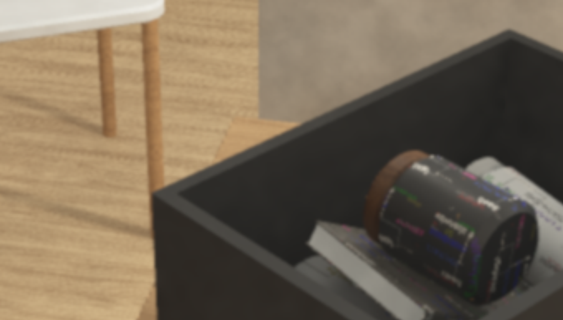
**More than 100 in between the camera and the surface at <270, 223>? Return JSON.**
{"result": false}

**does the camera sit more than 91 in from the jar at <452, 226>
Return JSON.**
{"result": false}

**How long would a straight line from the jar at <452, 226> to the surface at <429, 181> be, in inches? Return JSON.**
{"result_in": 1.6}

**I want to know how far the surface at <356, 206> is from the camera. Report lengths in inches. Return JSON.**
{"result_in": 48.6}

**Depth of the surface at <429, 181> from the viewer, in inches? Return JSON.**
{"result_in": 42.1}

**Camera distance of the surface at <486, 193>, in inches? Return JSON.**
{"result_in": 41.5}

